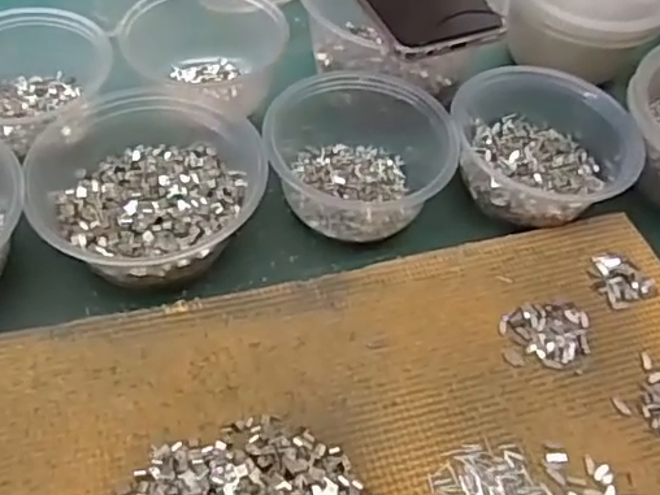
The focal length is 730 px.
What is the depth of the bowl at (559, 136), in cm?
47.5
